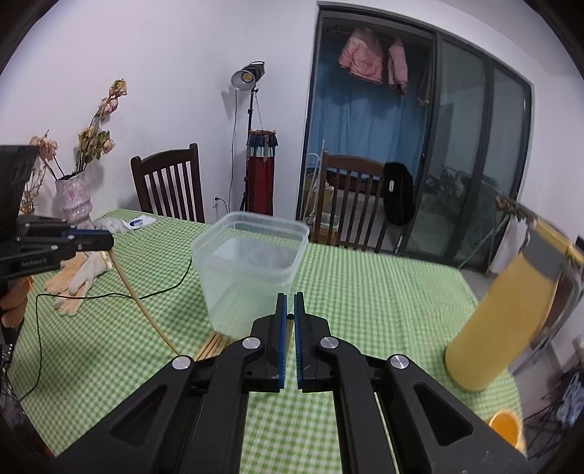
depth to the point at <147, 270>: 18.7 inches
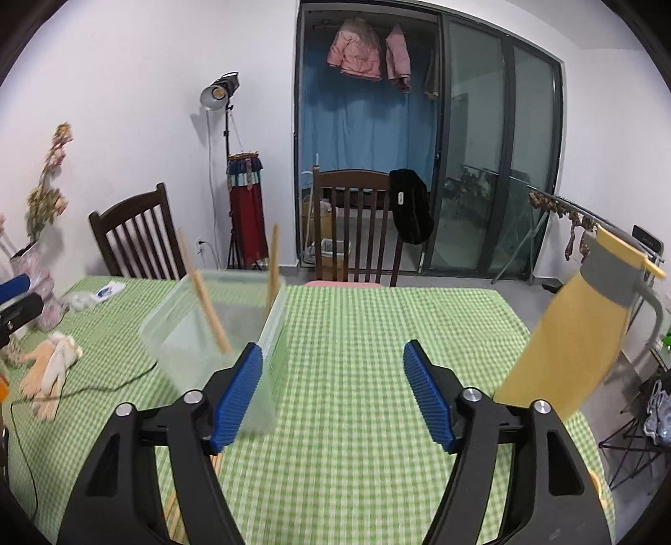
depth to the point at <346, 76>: 87.1 inches
